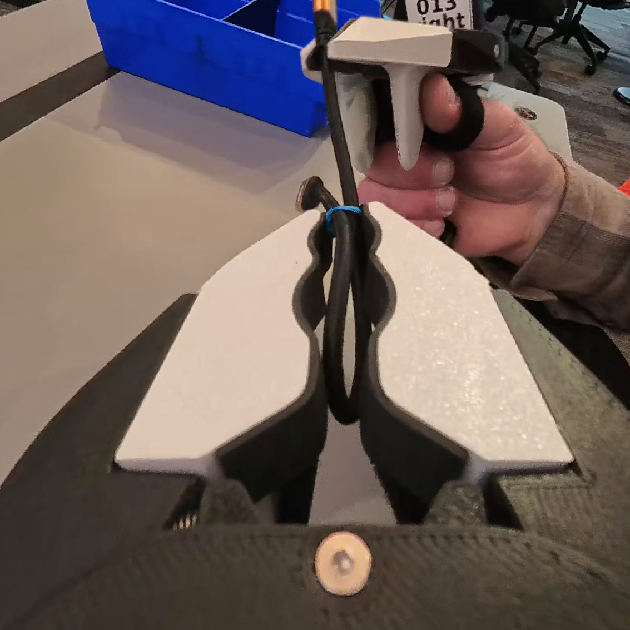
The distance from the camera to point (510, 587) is 5.0 centimetres.
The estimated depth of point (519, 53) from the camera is 235.6 centimetres.
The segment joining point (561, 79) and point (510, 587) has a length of 327.5 centimetres.
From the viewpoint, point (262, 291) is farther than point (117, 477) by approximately 2.8 centimetres.
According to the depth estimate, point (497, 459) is 6.5 centimetres from the camera.
